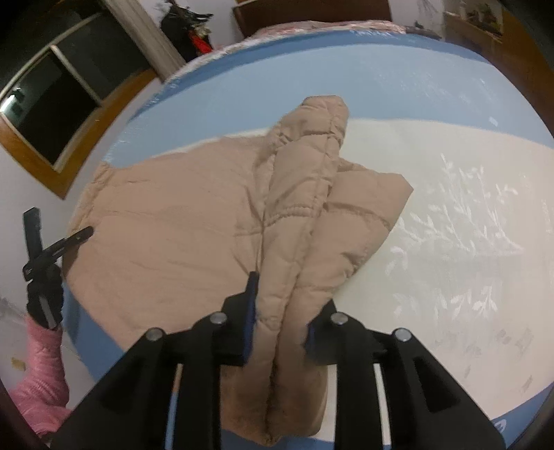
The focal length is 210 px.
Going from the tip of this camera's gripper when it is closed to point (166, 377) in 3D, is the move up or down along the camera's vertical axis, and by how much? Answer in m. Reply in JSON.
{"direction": "down", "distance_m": 0.018}

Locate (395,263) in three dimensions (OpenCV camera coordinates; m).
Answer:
(0.104, 0.033, 0.167)

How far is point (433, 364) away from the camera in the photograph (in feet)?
0.153

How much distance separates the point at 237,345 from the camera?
6.9cm

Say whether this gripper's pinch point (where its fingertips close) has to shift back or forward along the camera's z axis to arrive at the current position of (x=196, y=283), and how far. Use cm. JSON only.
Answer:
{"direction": "forward", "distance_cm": 4.8}

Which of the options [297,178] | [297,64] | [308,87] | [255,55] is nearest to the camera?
[297,178]

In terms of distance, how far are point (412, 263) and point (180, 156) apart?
331 mm

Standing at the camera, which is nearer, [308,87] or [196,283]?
[196,283]

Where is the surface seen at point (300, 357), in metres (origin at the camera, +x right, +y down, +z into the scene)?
(0.011, 0.063, 0.088)

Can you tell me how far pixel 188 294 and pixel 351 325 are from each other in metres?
0.148

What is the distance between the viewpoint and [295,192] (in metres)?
0.125

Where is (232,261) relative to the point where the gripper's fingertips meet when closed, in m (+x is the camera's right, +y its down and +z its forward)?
(-0.041, -0.006, 0.053)

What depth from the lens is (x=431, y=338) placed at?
127 mm

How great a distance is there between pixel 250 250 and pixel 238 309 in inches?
3.69

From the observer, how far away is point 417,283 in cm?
15.2

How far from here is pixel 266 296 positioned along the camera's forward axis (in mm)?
101

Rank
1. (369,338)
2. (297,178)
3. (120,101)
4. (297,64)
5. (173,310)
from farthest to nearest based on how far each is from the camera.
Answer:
(120,101) → (297,64) → (173,310) → (297,178) → (369,338)

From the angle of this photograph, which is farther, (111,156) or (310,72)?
(111,156)

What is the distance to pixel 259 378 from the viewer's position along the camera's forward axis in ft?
0.290

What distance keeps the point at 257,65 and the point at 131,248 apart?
0.564m

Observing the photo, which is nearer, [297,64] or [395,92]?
[395,92]

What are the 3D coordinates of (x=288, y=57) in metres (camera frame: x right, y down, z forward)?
(0.028, -0.460, 0.443)

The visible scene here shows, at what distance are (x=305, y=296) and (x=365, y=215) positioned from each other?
2.53 inches

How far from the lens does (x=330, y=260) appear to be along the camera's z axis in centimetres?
11.2

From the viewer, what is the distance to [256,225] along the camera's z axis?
19.0 centimetres

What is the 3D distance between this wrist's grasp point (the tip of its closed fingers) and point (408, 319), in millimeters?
118

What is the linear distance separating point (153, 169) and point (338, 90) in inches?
13.28
